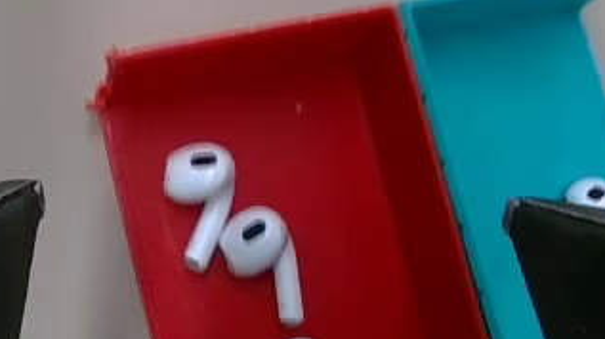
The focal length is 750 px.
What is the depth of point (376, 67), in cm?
19.1
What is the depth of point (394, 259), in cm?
19.7
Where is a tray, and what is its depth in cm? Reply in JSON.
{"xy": [313, 103], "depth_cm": 20.0}
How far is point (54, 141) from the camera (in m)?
0.185
